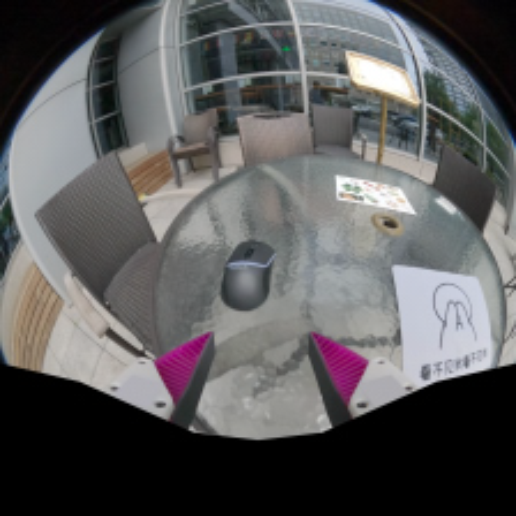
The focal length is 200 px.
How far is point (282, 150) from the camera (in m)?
1.182
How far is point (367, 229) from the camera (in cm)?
34.2
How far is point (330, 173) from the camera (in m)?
0.533
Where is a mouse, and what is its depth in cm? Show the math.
Position in the image: (245, 282)
Edge pixels: (224, 271), (267, 279)
Size in pixels = sqrt((267 - 224)**2 + (279 - 271)**2) = 44 px
Real size ~ 5.5 cm
Depth = focal length * real size / size in pixels = 200 * 5.5 / 44 = 25.0 cm
